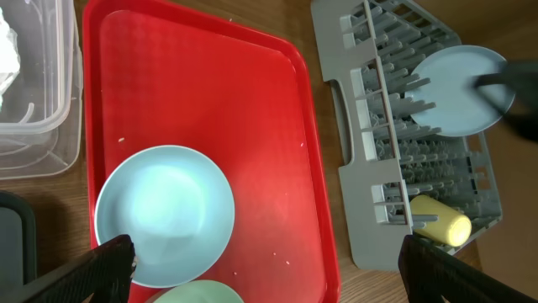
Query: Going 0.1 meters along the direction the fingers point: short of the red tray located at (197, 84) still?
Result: Yes
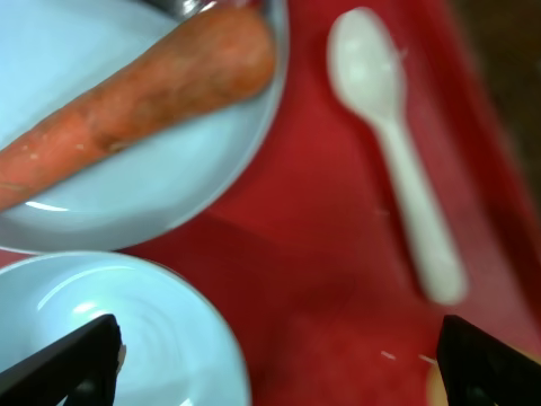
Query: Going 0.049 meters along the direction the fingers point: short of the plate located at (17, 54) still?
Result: Yes
